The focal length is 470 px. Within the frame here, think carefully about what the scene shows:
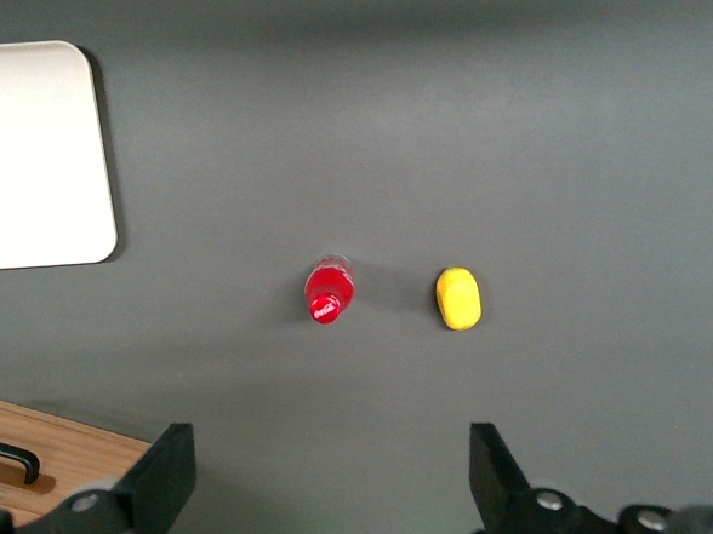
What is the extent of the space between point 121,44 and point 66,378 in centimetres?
44.1

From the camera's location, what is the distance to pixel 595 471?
0.665 meters

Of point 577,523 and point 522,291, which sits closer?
point 577,523

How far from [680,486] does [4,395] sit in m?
0.967

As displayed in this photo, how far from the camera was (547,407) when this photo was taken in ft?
2.124

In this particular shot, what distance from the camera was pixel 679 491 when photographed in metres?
0.673

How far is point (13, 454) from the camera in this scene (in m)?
0.499

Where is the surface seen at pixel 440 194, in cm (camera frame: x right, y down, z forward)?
(10.7, -9.3, 59.6)

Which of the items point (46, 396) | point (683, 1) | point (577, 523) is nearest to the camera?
point (577, 523)

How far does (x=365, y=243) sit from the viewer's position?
0.604m

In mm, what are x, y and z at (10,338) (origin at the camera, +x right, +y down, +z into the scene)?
(-463, 96, 618)

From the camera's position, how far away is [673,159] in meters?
0.594

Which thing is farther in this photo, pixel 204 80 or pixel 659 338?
pixel 659 338

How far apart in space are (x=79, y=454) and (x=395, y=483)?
41.9cm

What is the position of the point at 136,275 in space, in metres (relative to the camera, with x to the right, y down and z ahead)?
(-0.287, 0.011, 0.606)

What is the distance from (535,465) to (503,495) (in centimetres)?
64.5

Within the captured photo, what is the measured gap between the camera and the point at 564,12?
22.15 inches

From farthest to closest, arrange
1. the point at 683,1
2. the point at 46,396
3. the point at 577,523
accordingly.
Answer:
1. the point at 46,396
2. the point at 683,1
3. the point at 577,523

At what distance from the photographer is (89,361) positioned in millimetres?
625

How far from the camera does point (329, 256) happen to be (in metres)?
0.605

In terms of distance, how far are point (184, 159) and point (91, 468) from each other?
1.300ft

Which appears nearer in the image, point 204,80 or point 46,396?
point 204,80

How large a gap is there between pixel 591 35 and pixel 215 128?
1.555ft
